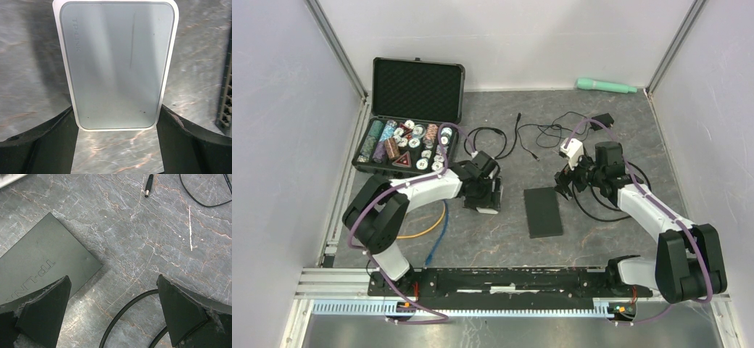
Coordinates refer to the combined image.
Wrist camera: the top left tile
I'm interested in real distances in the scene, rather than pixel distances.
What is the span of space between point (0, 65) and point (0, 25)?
2.9cm

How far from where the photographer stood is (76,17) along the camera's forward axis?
8.9 cm

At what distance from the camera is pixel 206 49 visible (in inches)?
5.87

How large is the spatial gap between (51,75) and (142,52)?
7.6 centimetres

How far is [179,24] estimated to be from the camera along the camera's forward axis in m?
0.13

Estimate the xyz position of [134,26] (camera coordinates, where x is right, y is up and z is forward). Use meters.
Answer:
(0.011, 0.036, 0.093)

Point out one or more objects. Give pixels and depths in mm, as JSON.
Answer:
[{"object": "white box", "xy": [117, 61], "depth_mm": 104}]

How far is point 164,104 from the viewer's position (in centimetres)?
17.6

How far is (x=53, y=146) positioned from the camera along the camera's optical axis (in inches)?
3.44

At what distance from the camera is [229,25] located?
140 millimetres

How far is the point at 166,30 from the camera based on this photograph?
0.10 metres

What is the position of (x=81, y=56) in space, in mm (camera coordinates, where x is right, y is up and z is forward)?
(-22, 20, 101)

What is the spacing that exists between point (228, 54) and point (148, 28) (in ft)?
0.36

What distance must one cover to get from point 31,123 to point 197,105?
184 millimetres

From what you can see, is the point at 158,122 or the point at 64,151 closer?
the point at 64,151

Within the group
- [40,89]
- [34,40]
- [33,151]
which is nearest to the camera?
[33,151]

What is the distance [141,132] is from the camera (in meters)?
0.19

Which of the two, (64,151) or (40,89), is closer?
(64,151)
